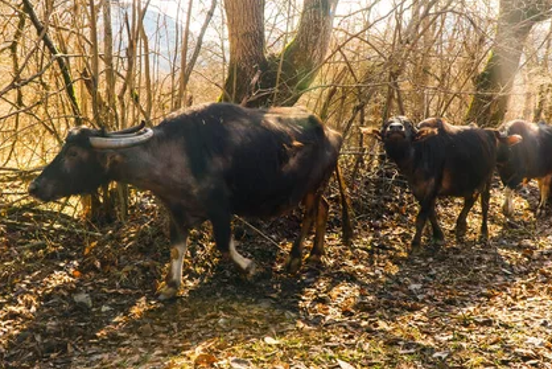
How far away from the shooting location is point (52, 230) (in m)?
6.32

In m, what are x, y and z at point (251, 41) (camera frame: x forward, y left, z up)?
(7.52, 0.33, 1.96)

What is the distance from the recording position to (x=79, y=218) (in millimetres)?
6573

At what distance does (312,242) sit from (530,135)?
4.70m

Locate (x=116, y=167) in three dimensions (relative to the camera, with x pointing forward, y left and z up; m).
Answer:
(5.15, 1.47, 0.16)

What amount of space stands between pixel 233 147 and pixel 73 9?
253 centimetres

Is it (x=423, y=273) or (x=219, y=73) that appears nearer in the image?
(x=423, y=273)

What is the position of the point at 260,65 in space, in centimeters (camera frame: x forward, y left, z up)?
(762, 21, 165)

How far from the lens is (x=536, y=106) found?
17046 mm

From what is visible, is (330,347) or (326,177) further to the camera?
(326,177)

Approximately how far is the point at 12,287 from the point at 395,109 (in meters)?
6.95

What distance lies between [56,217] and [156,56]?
2.20m

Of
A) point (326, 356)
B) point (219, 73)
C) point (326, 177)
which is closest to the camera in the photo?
point (326, 356)

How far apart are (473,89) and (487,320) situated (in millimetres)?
6767

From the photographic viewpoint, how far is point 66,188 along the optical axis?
16.7 feet

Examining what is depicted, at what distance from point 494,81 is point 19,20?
9077 mm

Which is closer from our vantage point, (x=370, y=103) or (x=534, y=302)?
(x=534, y=302)

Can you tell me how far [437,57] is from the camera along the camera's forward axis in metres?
8.87

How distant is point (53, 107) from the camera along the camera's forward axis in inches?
284

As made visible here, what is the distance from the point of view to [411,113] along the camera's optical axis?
9.91m

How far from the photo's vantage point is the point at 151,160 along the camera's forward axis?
516cm

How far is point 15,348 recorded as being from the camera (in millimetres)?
4554

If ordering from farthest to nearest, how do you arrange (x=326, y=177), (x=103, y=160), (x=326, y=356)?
(x=326, y=177)
(x=103, y=160)
(x=326, y=356)
